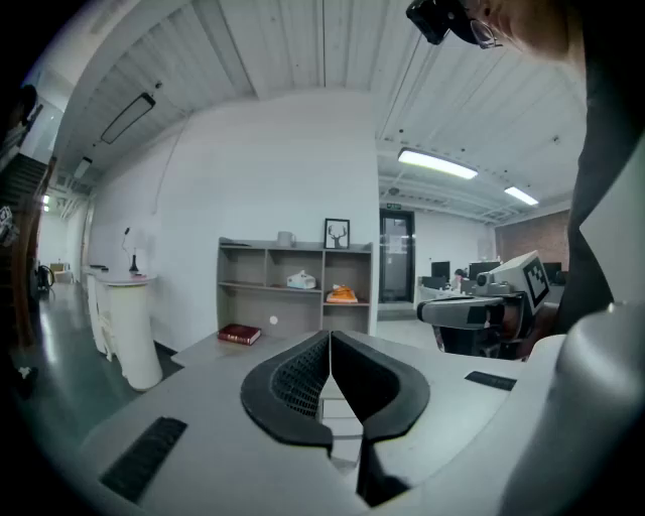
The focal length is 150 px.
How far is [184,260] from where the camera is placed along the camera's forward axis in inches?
36.11

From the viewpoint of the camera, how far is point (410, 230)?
138.17 inches

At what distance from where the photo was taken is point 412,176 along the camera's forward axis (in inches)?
96.81

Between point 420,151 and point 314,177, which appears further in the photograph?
point 420,151

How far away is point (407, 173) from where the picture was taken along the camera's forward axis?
7.868ft

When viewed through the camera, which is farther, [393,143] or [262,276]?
[393,143]

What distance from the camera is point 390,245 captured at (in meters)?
3.489

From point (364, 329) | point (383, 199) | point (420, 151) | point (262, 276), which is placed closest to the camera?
point (364, 329)

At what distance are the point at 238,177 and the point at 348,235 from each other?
90.5cm

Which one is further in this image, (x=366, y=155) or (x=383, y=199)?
(x=383, y=199)

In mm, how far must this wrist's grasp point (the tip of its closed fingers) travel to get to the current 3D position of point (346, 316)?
849

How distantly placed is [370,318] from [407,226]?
347.0cm

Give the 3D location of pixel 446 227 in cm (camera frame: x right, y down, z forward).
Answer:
(323.8, -83.1, 344.2)

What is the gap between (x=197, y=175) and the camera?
38.07 inches

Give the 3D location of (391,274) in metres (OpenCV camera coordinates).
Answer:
(1.546, 0.395, 3.454)

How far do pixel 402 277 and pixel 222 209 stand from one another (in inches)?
145.39

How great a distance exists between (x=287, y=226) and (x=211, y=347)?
2.695 ft

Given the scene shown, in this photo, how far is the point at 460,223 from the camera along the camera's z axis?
344.5 centimetres

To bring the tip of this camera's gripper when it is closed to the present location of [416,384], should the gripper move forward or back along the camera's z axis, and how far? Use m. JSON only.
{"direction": "back", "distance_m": 0.068}

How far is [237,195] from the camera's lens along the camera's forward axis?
94.7 centimetres

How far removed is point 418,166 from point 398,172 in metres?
0.374

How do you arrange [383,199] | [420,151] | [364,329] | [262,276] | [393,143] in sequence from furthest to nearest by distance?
[383,199]
[393,143]
[420,151]
[262,276]
[364,329]

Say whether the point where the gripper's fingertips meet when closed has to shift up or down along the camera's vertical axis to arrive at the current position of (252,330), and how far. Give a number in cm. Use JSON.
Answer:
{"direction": "down", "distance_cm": 39.3}

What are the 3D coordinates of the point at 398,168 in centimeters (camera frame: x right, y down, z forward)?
(125.5, -155.9, 229.4)

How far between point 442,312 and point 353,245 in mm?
786

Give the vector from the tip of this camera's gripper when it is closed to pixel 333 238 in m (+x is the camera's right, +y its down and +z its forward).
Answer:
(0.031, -0.169, 0.777)

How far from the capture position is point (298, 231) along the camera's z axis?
3.027ft
